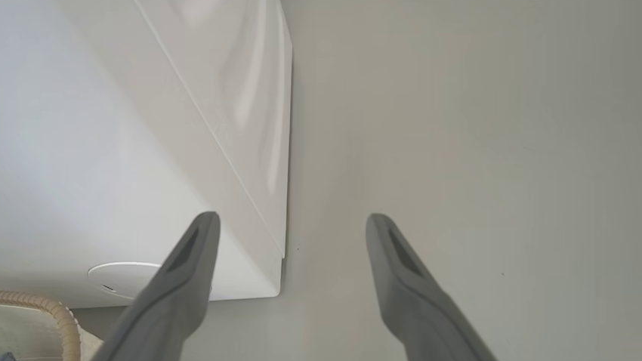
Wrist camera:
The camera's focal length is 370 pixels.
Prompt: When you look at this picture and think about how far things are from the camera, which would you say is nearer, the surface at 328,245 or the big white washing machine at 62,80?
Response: The big white washing machine at 62,80

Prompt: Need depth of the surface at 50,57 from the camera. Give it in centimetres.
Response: Around 13.6 cm

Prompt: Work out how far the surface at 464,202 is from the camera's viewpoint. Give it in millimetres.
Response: Around 434 mm

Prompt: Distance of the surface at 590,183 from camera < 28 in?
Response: Yes

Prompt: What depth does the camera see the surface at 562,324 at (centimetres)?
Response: Around 34.8 cm

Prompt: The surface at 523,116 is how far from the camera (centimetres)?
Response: Around 49.5 cm

